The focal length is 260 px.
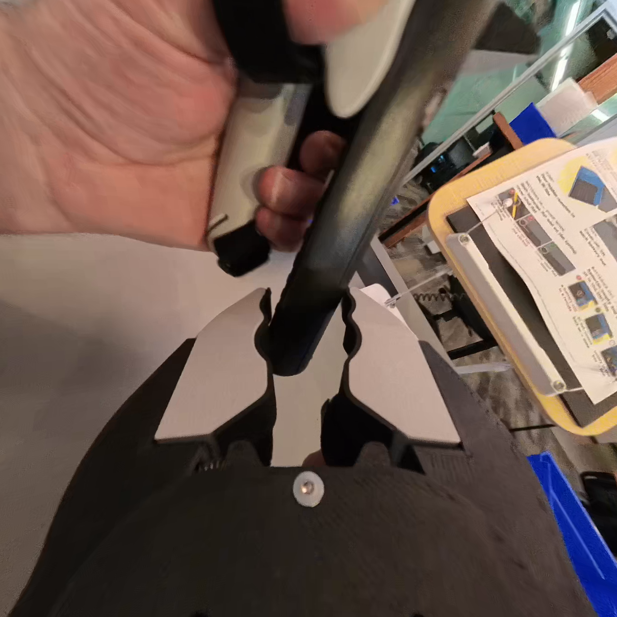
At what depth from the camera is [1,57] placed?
0.251 feet

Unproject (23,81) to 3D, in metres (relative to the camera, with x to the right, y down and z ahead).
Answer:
(-0.087, -0.069, 0.079)

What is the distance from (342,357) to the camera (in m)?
0.347

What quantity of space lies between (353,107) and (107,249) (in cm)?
22.8

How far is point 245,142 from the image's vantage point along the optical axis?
0.354 ft

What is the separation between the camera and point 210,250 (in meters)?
0.139

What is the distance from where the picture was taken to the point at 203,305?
25.1 centimetres

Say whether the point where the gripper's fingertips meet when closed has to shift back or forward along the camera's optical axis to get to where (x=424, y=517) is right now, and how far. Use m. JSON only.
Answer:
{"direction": "back", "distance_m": 0.098}

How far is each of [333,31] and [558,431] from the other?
5.956m

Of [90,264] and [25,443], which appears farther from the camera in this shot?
[90,264]

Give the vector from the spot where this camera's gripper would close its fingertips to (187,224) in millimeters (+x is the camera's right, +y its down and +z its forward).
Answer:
(-59, -32, -18)

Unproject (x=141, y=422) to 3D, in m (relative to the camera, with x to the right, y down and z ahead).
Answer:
(-0.041, 0.028, 0.064)

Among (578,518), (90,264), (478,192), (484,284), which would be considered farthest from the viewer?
(578,518)

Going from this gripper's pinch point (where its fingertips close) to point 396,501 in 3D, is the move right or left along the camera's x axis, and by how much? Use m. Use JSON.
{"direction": "right", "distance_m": 0.016}

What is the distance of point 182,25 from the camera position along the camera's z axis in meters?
0.070

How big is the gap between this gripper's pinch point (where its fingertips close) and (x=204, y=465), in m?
0.098

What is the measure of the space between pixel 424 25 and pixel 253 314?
0.348 feet

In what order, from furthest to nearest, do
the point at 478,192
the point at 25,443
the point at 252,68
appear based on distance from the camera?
the point at 478,192, the point at 25,443, the point at 252,68

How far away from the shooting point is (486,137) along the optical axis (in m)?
3.836

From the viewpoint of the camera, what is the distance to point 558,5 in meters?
2.839

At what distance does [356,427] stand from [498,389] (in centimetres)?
395.0

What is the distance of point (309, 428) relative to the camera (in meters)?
0.265

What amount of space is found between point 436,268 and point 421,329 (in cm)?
362.0

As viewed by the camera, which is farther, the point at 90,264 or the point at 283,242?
the point at 90,264

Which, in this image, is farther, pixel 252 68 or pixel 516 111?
pixel 516 111

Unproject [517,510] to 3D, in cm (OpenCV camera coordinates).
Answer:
(4.1, 3.9, 5.1)

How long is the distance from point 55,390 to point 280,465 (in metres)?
0.172
